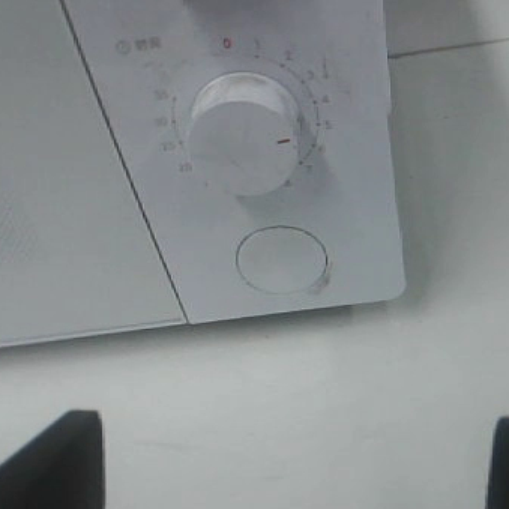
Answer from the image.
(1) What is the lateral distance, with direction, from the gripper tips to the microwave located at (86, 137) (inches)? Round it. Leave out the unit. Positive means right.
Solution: -3
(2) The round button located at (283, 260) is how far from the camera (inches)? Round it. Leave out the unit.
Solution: 11
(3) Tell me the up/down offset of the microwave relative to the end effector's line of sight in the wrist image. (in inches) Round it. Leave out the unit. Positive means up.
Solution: +1
